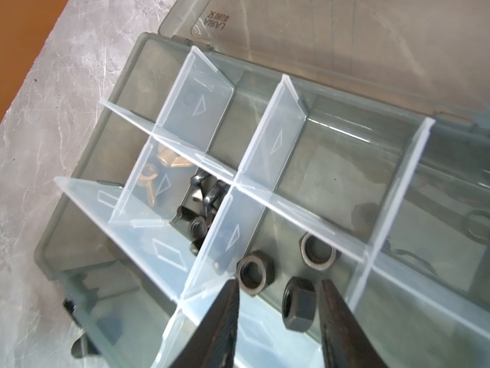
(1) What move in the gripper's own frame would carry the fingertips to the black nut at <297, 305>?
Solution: Right 1.3 cm, down 4.4 cm, forward 2.2 cm.
